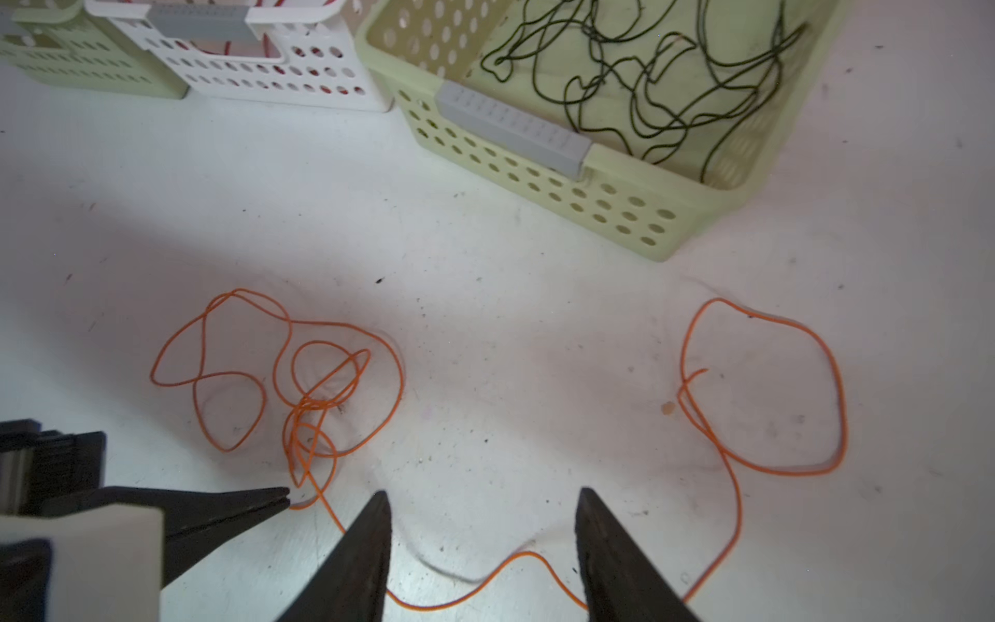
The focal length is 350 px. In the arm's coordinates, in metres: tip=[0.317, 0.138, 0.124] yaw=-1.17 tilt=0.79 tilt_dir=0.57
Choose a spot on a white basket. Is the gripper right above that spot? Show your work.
White basket: at (312, 72)
Spot straight below the gripper: (507, 464)
Offset right in the picture ~ -0.130 m
Offset up in the picture ~ 0.251 m
Picture right, in the arm's axes = (cos(yaw), sin(yaw)) = (cos(-1.17), sin(-1.17)) = (0.390, -0.921)
Picture up, in the arm's axes = (-sin(yaw), cos(yaw)) = (0.921, 0.390)
Move = offset right * picture right + offset up * picture up = -0.130 * (0.390, -0.921) + 0.251 * (0.921, 0.390) = (0.180, 0.218) m
New position = tip + move = (0.317, 0.138) + (0.180, 0.218) = (0.497, 0.356) m
Length of the move = sqrt(0.180**2 + 0.218**2) = 0.283 m
Lined up (within 0.02 m)? 0.283 >= 0.02, so no
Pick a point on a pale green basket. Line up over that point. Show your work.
Pale green basket: at (406, 29)
Spot straight below the gripper: (507, 464)
Offset right in the picture ~ -0.047 m
Offset up in the picture ~ 0.233 m
Picture right, in the arm's axes = (cos(yaw), sin(yaw)) = (cos(-1.17), sin(-1.17)) = (0.390, -0.921)
Picture up, in the arm's axes = (-sin(yaw), cos(yaw)) = (0.921, 0.390)
Move = offset right * picture right + offset up * picture up = -0.047 * (0.390, -0.921) + 0.233 * (0.921, 0.390) = (0.196, 0.134) m
New position = tip + move = (0.317, 0.138) + (0.196, 0.134) = (0.513, 0.272) m
Length of the move = sqrt(0.196**2 + 0.134**2) = 0.237 m
Lined up already (within 0.02 m)? 0.237 >= 0.02, so no
